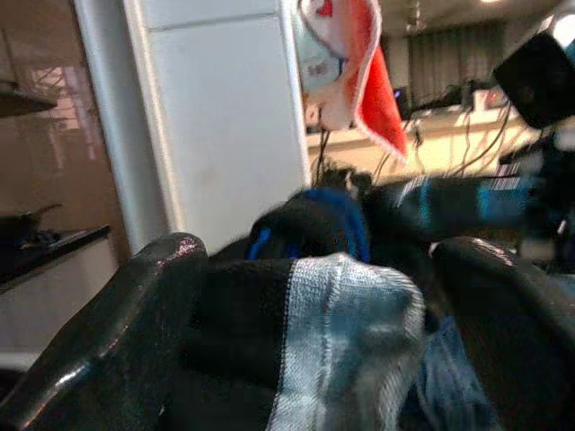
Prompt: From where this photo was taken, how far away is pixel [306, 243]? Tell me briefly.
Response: The camera is 114 millimeters from pixel [306, 243].

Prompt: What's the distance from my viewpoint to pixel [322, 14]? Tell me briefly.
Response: Maybe 437 millimeters.

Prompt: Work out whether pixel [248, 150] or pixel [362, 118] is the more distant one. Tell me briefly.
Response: The more distant is pixel [362, 118].

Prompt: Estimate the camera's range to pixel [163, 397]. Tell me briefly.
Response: Roughly 74 millimeters.

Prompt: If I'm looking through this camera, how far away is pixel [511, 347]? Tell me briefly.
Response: Pixel [511, 347] sits about 70 millimeters away.

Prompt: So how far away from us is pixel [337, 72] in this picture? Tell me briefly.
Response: 445 millimeters, roughly.

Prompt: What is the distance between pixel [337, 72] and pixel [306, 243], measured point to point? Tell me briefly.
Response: The distance is about 382 millimeters.

